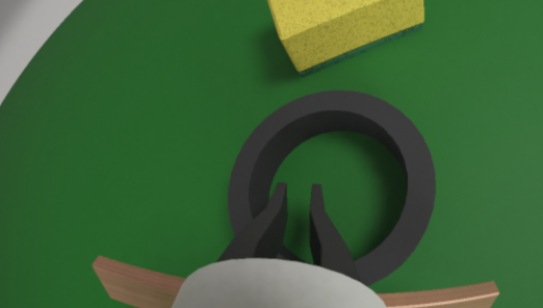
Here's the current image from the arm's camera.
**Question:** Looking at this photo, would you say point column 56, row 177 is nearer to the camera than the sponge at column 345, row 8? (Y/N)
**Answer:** N.

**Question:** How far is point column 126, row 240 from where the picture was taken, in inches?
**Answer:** Maybe 8.0 in.

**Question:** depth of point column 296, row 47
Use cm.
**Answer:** Close to 16.6 cm.

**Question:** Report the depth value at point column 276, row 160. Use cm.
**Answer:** Maybe 16.8 cm.

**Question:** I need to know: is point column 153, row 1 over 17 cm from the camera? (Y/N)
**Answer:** Y.

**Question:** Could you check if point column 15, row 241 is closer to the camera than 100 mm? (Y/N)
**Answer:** N.

